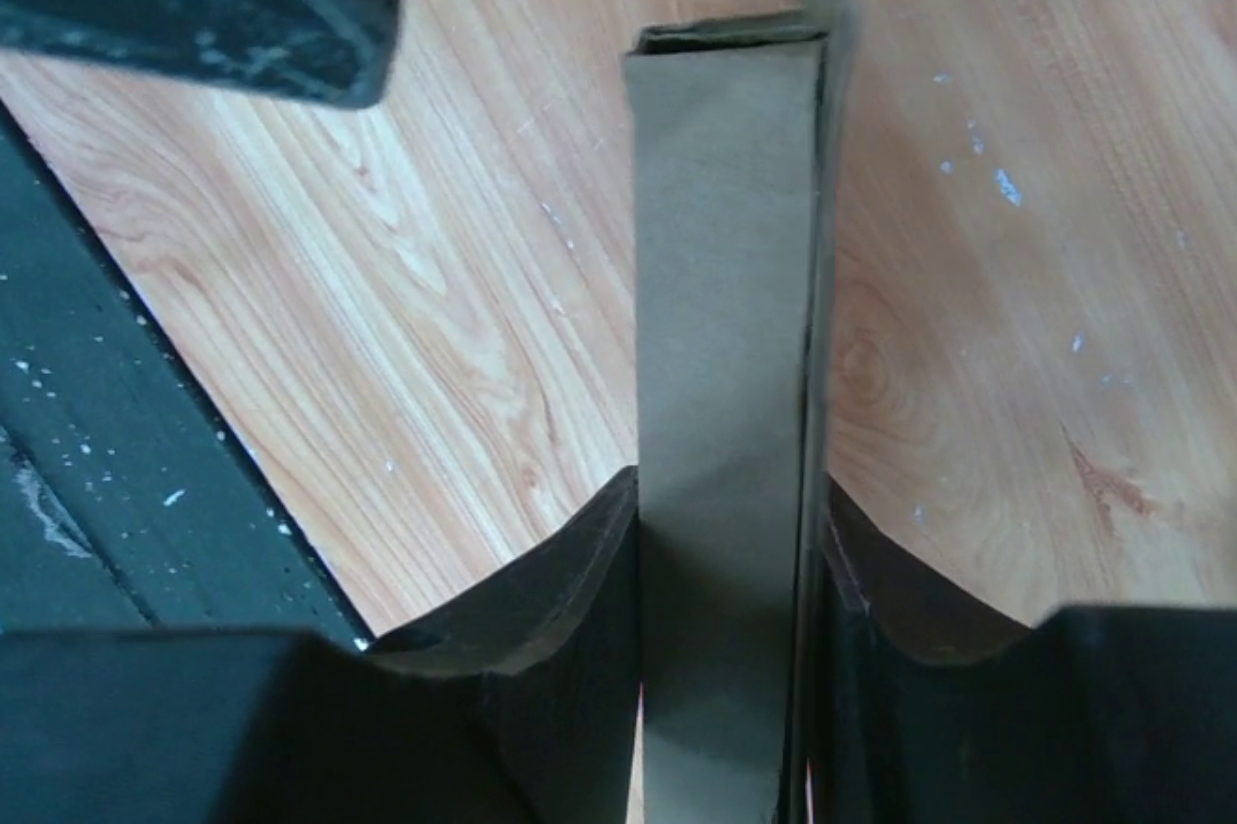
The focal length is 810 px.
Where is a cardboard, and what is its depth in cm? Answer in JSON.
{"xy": [733, 79], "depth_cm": 9.0}
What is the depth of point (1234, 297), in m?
0.170
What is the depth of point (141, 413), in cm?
23.0
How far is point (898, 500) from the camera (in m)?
0.197
